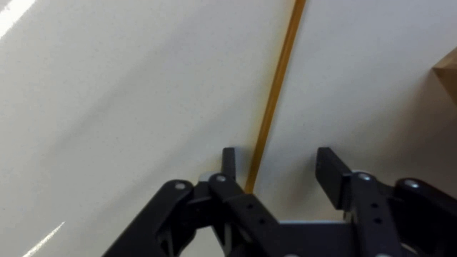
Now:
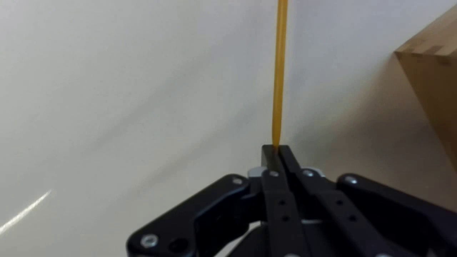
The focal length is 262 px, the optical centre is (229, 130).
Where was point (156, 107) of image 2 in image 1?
[148, 152]
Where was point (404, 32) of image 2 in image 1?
[444, 44]
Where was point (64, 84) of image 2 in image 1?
[39, 132]
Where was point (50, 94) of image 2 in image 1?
[25, 144]
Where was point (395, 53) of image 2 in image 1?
[434, 69]
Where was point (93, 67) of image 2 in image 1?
[71, 110]
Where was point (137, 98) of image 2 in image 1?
[126, 142]
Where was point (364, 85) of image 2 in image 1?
[398, 110]
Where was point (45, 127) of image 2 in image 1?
[20, 181]
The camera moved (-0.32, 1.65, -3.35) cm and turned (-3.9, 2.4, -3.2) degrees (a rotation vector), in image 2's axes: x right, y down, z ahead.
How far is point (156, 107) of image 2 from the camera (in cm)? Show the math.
Match in image 1: (148, 152)
Lens distortion: small
Without the rotation = (148, 152) rotated by (3.9, -2.4, 3.2) degrees = (135, 129)
Parallax in y = 129 - 107 = 22 px
Pixels from centre = 129 - 130 = -1 px
Depth = (focal length * move down - pixels from centre * move ahead) / parallax = (262 * 1.65 - (-1) * (-3.35)) / 22 = (432.3 - 3.35) / 22 = 428.95 / 22 = 19.5 cm
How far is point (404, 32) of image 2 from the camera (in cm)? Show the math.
Match in image 1: (444, 44)
Lens distortion: small
Without the rotation = (444, 44) rotated by (3.9, -2.4, 3.2) degrees = (436, 39)
Parallax in x = 436 - 404 = 32 px
Pixels from centre = 436 - 229 = 207 px
Depth = (focal length * move right - pixels from centre * move ahead) / parallax = (262 * (-0.32) - 207 * (-3.35)) / 32 = (-83.84 - (-693.45)) / 32 = 609.61 / 32 = 19.1 cm
